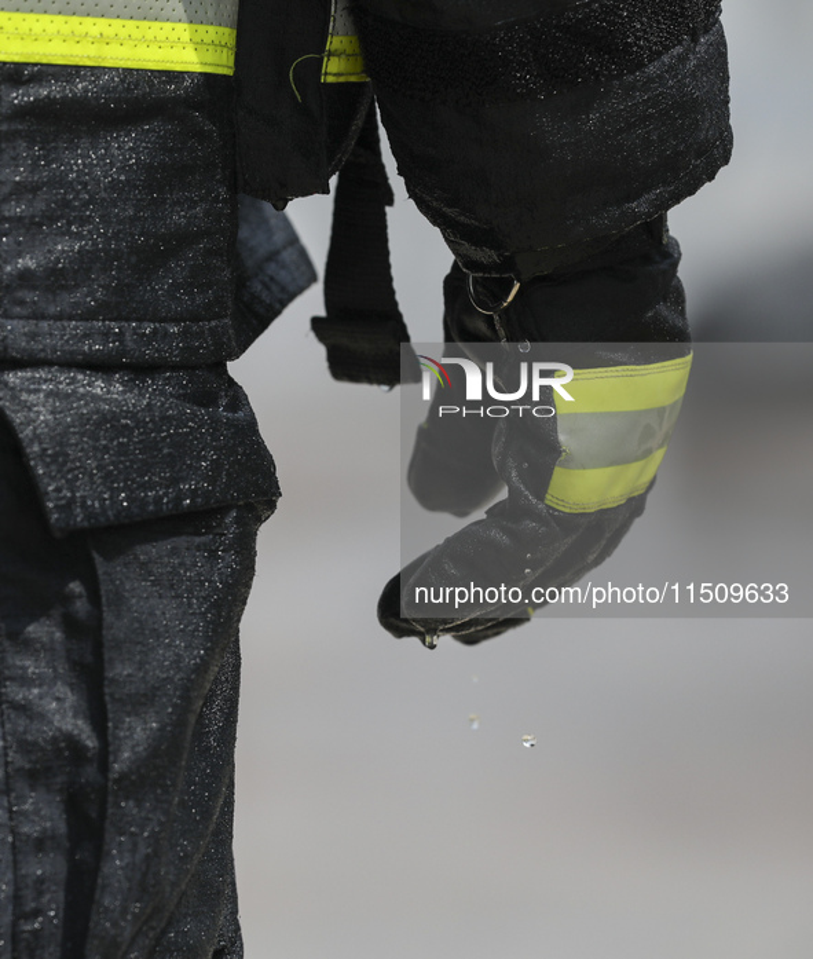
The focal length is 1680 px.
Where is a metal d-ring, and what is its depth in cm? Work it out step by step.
Location: (495, 306)
Opposite edges: (469, 296), (512, 299)
Size in the image = √((512 - 469)² + (299 - 296)²) = 43 px
Physical size ≈ 2.5 cm
Distance from the camera = focal length × physical size / size in the image = 1680 × 2.5 / 43 = 97.7 cm
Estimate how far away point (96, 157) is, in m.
0.826
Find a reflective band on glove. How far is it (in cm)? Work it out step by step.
Location: (614, 432)
Opposite edges: (563, 511), (689, 354)
Size in the image = √((689 - 563)² + (511 - 354)²) = 201 px
Physical size ≈ 11.8 cm
Distance from the camera = focal length × physical size / size in the image = 1680 × 11.8 / 201 = 98.6 cm
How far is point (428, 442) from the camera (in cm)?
122.3
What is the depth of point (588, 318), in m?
0.948
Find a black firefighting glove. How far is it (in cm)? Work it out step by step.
Location: (548, 438)
Opposite edges: (432, 644), (659, 219)
Size in the image = √((659 - 432)² + (644 - 219)²) = 482 px
Physical size ≈ 28.5 cm
Distance from the camera = focal length × physical size / size in the image = 1680 × 28.5 / 482 = 99.3 cm
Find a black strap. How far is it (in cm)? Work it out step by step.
Location: (362, 274)
Opposite edges: (365, 381), (370, 106)
Size in the image = √((370 - 365)² + (381 - 106)²) = 275 px
Physical size ≈ 19.0 cm
Distance from the camera = focal length × physical size / size in the image = 1680 × 19.0 / 275 = 116.1 cm
